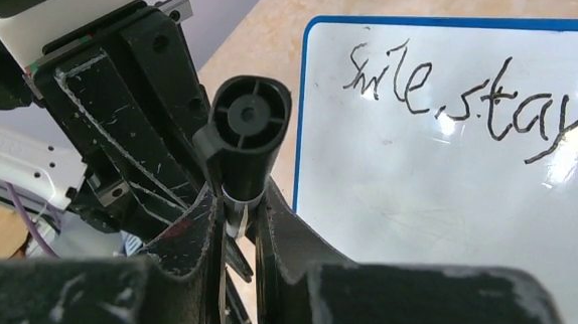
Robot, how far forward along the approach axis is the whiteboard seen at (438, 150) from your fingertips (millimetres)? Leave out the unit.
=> 68
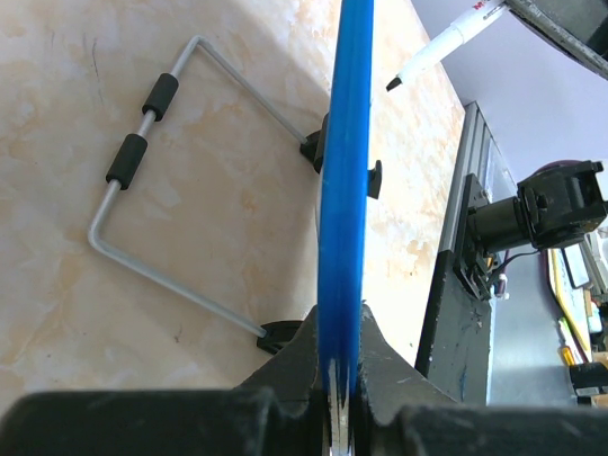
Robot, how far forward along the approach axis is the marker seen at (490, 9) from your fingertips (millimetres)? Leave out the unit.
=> 104
